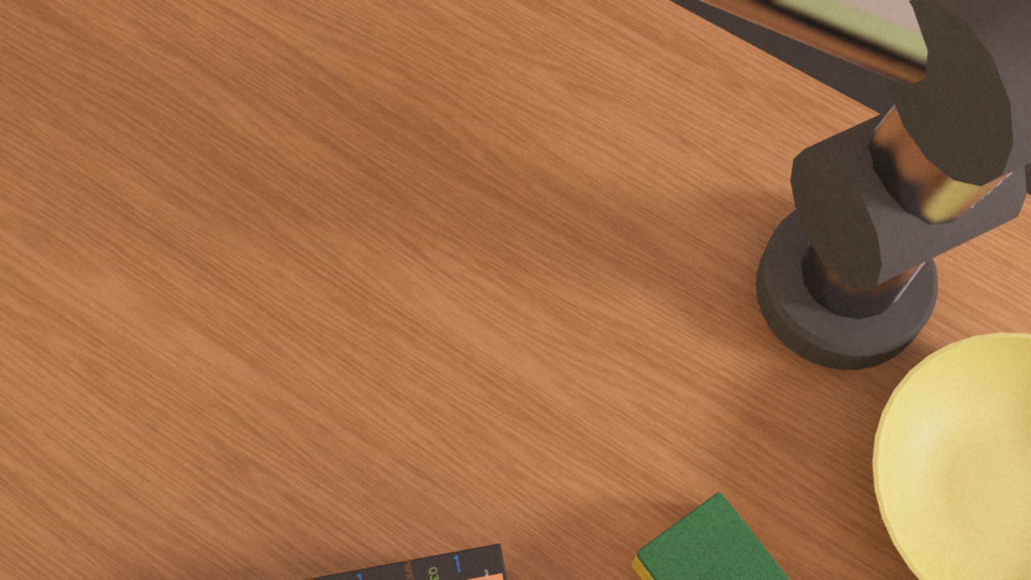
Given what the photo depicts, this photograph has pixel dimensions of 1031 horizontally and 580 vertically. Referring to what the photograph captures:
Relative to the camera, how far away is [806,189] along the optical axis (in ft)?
2.34

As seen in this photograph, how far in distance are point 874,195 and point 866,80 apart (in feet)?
4.67

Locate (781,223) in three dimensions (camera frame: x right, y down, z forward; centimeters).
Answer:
(17.7, -4.4, 83.0)

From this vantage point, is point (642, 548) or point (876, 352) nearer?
point (642, 548)

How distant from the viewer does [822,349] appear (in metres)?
0.80

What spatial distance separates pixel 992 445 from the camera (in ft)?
2.62

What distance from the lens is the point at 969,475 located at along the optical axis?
79.2cm

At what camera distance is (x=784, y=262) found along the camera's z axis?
0.81 meters

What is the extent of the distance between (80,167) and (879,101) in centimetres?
143.0

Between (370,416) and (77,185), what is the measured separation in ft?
0.89

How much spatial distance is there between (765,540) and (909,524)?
0.289 ft

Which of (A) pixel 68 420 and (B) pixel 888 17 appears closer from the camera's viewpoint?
(B) pixel 888 17

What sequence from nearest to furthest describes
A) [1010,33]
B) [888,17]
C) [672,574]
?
[1010,33], [888,17], [672,574]

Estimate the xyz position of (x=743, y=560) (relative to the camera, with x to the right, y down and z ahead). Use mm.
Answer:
(135, 160, 736)

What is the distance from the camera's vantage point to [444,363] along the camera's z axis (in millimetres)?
824

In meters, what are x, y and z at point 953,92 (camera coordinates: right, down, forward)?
(0.189, -0.085, 0.537)

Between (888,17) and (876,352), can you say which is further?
(876,352)

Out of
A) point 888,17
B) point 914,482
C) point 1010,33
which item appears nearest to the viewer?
point 1010,33

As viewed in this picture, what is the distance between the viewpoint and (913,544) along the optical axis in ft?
2.49

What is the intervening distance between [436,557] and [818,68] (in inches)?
58.51

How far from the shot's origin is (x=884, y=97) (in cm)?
198.5

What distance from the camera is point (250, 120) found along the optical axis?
0.90 m

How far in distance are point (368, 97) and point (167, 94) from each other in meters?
0.15
